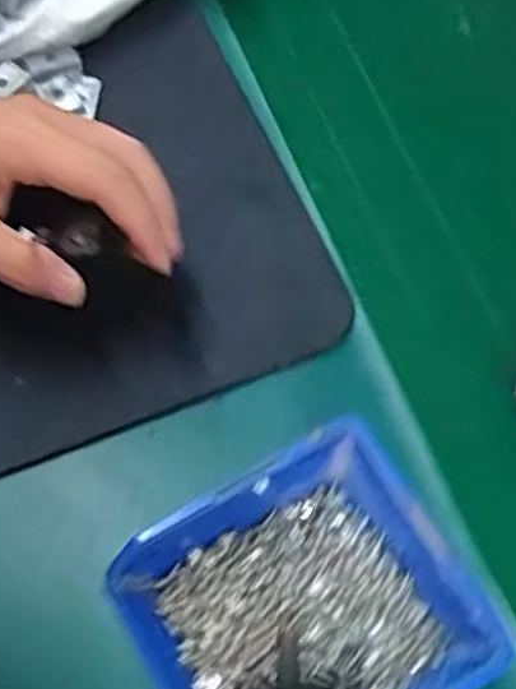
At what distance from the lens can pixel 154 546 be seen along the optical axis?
0.344 metres

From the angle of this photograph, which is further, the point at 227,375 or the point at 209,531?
the point at 227,375

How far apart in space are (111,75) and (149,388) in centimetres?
18.5

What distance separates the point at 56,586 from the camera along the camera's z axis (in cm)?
36.9

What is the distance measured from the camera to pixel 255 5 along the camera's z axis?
20.59 inches

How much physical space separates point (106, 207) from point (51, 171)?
26 millimetres

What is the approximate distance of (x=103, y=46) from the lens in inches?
18.73

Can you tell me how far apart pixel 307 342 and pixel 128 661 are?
0.567ft

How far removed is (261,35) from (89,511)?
304 millimetres

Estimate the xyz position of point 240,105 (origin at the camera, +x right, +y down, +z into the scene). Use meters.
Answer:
(-0.010, -0.132, 0.479)

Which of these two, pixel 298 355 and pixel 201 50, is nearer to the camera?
pixel 298 355

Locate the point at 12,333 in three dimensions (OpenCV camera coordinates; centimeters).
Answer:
(-12.1, -0.5, 40.9)

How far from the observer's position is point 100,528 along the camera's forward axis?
381 millimetres

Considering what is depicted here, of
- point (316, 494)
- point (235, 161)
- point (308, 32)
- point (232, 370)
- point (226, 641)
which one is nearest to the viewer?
point (226, 641)

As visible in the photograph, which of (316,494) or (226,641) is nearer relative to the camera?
(226,641)

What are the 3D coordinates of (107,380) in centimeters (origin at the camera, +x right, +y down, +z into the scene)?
(-7.2, 1.8, 40.3)

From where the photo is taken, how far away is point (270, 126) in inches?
18.88

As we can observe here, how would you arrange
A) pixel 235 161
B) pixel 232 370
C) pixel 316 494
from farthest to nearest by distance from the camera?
1. pixel 235 161
2. pixel 232 370
3. pixel 316 494

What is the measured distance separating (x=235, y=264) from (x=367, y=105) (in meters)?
0.147

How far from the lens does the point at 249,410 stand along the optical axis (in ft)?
1.331

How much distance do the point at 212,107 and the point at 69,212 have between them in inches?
5.08

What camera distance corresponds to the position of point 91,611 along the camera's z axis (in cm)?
36.3

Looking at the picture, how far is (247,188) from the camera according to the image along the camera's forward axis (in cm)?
46.0
